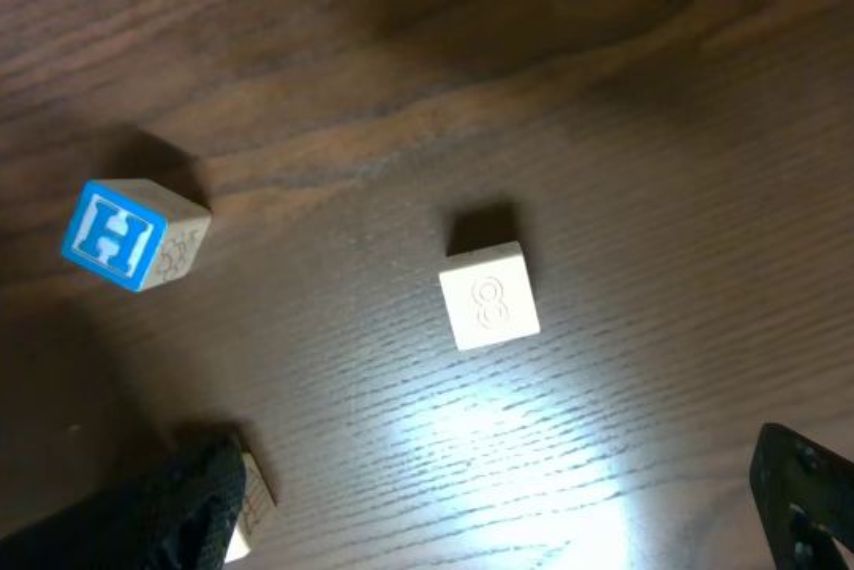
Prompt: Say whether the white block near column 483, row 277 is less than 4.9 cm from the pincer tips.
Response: no

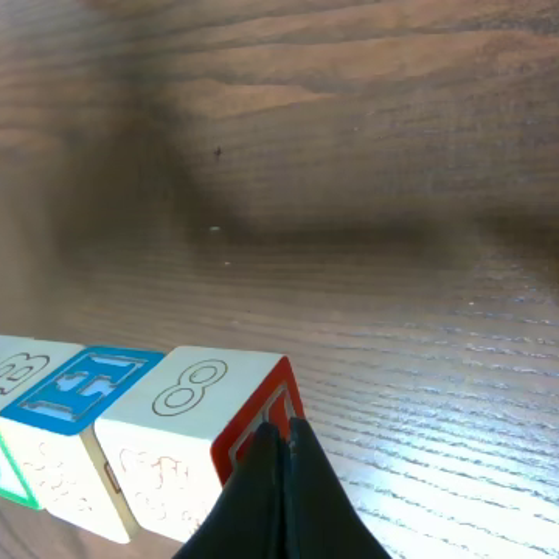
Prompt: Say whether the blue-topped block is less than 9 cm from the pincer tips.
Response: yes

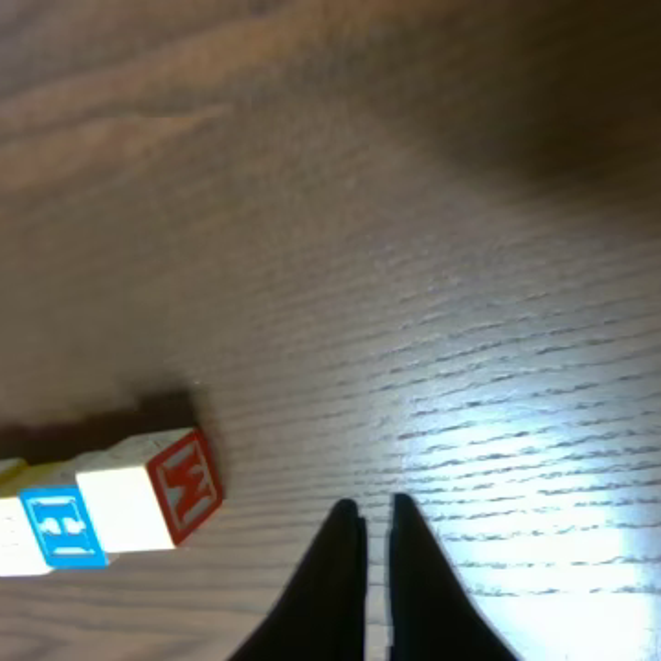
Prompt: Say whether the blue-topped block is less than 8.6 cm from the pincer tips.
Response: no

